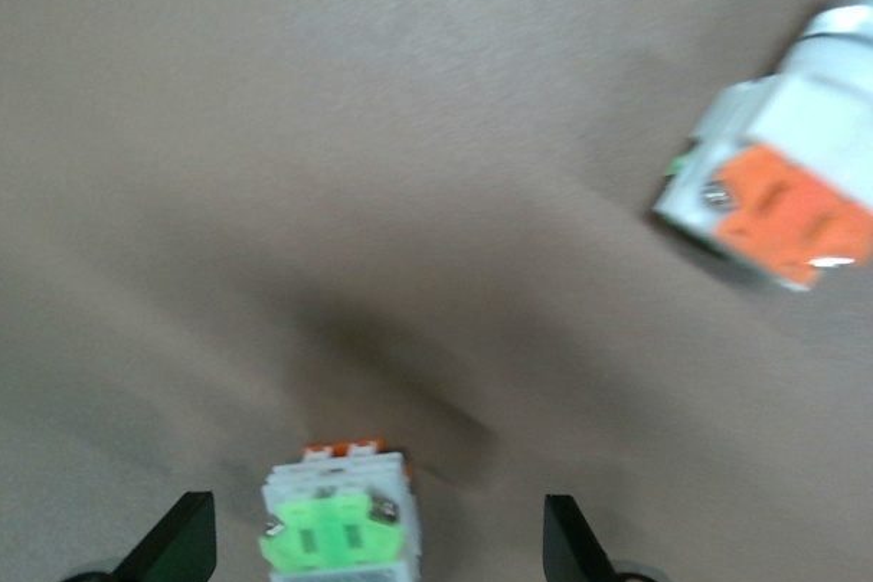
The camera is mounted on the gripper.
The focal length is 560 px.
distance from fingertips to the green button seen at (337, 551) in inches? Format: JSON
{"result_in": 0.9}

